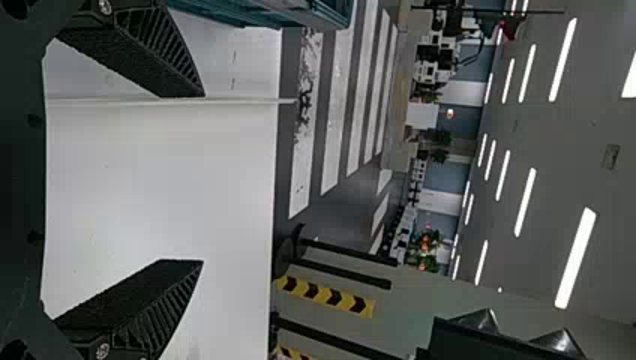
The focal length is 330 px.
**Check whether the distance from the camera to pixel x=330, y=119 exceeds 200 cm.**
yes

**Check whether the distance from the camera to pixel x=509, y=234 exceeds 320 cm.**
yes

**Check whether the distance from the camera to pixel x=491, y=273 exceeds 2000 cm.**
no

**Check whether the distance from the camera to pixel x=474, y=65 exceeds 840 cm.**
yes

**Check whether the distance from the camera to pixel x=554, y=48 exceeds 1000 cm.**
no

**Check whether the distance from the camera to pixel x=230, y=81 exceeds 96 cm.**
no

